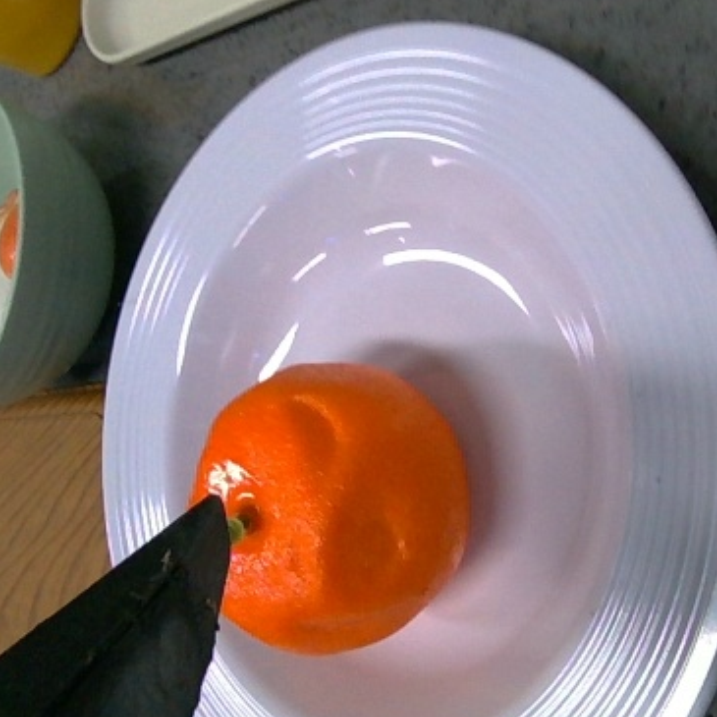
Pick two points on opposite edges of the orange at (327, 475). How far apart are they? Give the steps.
Actual span ≈ 6.9 cm
Endpoints: (298, 366), (371, 642)
Span in the image = √((371 - 298)² + (642 - 366)²) = 285 px
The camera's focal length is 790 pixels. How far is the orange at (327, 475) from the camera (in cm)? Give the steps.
Distance = focal length × actual span / span in the image = 790 × 6.9 / 285 = 19.1 cm
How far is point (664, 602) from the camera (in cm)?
15.6
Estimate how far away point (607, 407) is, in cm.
18.5
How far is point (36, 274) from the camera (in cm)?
27.6
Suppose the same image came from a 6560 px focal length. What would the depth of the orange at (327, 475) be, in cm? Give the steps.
Distance = focal length × actual span / span in the image = 6560 × 6.9 / 285 = 158.8 cm
